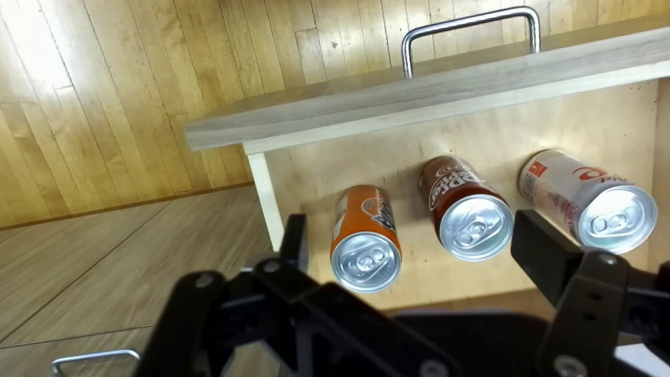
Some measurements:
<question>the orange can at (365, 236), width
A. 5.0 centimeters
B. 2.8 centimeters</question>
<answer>A</answer>
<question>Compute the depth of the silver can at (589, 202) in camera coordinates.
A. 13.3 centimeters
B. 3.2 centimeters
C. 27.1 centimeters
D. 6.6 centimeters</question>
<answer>C</answer>
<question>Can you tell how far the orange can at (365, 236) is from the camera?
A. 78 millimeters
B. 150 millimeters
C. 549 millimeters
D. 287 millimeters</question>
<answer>D</answer>
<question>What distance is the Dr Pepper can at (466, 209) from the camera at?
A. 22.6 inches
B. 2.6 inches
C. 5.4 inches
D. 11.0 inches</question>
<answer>D</answer>
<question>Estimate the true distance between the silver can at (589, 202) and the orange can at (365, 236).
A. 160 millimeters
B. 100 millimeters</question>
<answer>A</answer>
